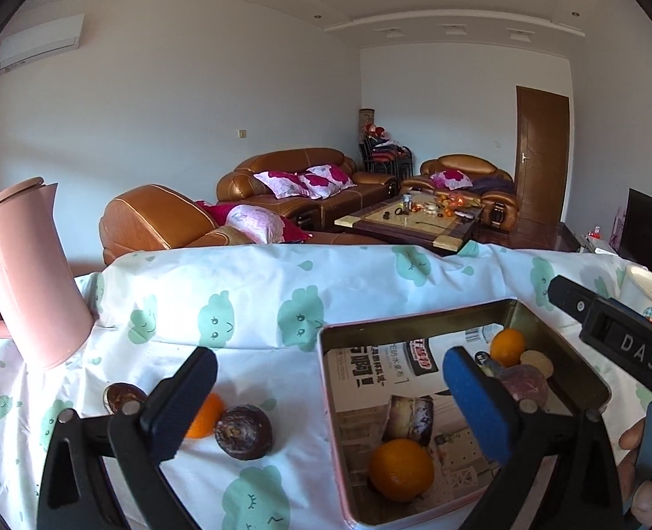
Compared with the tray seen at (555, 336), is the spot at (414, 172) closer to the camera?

No.

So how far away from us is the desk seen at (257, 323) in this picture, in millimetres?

It's 252 millimetres away.

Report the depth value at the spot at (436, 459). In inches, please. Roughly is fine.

Looks like 5 inches.

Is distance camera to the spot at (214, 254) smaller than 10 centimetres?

No.

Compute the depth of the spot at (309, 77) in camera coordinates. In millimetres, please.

About 3040 millimetres from the camera.

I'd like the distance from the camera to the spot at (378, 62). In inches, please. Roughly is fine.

Its depth is about 143 inches.

